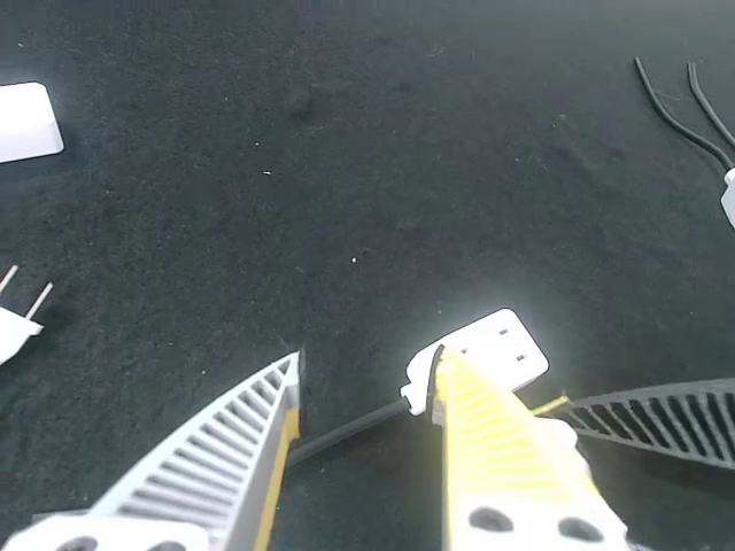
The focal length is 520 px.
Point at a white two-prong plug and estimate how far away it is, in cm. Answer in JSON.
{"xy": [16, 327], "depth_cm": 19.0}
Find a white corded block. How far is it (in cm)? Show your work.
Pixel: (29, 129)
Edges: (20, 84), (32, 156)
Span in the image = sqrt((32 - 20)^2 + (156 - 84)^2) = 73 px
Physical span ≈ 3.4 cm
Distance from the camera = focal length * physical span / span in the image = 520 * 3.4 / 73 = 24.2 cm
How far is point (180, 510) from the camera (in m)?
0.08
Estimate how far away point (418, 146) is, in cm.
28.6
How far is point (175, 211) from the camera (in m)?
0.23
